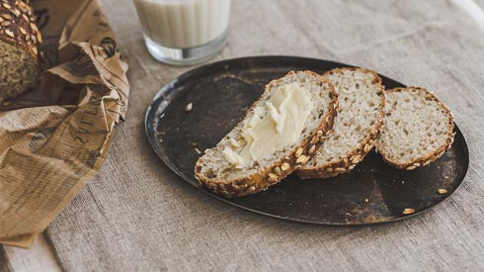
### How far does the slice of bread at (281, 157) lie from the point of view of this shot? Report lengths in millimeters. Return JSON.
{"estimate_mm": 925}

### How far does the point at (62, 116) lie from the point of view of this shot? Report lengths in millimeters. Return JSON.
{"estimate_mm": 970}

### How far does the dark ceramic plate lie from the point of view of this shot? Report lengths in millimeters. Return JSON.
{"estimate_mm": 930}

### How far does the point at (378, 163) lie from the point of view of this shot? Report lengths in millimeters. Return JSON.
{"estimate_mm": 952}

